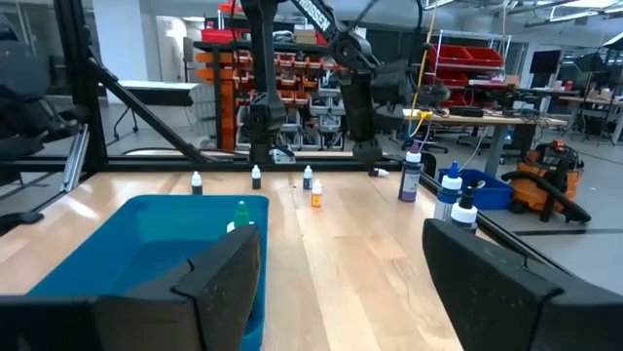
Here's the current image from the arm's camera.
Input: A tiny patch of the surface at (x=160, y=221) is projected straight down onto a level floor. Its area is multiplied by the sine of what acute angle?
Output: 2 degrees
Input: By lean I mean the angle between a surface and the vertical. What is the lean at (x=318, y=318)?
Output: 90 degrees
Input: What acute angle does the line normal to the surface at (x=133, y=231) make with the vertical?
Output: 84 degrees
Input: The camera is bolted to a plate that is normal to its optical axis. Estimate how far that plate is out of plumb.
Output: 19 degrees
